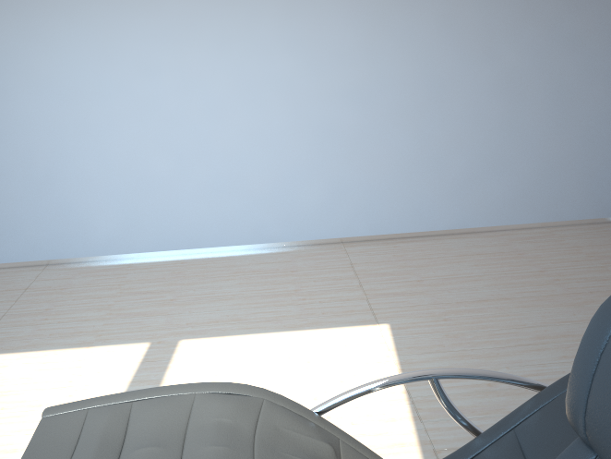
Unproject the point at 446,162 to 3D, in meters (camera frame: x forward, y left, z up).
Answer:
(6.56, -1.12, 0.54)

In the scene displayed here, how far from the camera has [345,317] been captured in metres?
4.96

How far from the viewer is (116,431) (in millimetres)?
2217

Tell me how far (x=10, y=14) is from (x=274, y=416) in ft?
15.8

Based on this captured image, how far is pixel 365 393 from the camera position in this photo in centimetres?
251

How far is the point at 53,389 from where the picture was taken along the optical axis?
418cm

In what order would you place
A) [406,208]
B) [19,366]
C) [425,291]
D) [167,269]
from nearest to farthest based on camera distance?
[19,366] → [425,291] → [167,269] → [406,208]

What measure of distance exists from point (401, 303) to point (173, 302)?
4.91 ft

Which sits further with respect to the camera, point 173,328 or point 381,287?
point 381,287

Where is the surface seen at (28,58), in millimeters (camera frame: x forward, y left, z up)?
(6147, 2113, 1300)

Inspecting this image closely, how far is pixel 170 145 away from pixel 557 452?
4625mm

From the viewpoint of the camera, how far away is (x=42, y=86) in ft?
20.3

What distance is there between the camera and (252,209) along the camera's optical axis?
6539mm

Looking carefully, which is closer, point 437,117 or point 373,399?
point 373,399

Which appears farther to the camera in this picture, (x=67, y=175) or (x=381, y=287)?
(x=67, y=175)

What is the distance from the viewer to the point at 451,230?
6.69 meters

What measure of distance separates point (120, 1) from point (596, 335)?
17.7ft

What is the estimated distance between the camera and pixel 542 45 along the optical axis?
639 cm

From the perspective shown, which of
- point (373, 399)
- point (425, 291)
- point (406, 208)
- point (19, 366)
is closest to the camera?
point (373, 399)

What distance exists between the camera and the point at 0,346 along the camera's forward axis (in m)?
4.81

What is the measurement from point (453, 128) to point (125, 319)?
118 inches

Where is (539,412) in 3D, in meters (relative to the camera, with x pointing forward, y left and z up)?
(2.43, -0.68, -0.53)

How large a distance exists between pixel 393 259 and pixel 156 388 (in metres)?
3.87
